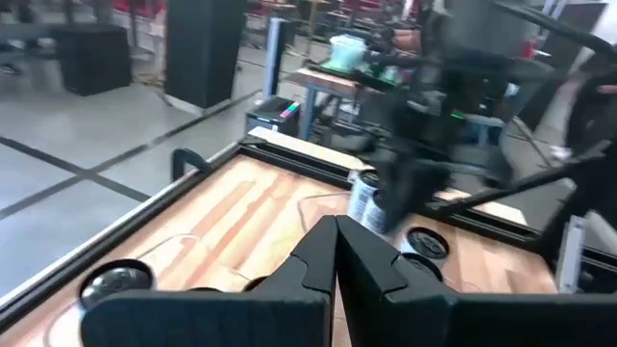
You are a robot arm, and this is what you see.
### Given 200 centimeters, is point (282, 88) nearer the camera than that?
no

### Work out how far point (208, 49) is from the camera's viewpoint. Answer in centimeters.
about 278.7 centimeters

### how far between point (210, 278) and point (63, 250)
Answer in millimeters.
about 1426 millimeters

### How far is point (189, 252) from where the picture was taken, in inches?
about 19.4 inches

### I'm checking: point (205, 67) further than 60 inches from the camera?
yes

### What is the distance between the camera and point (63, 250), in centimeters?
about 144.7 centimeters

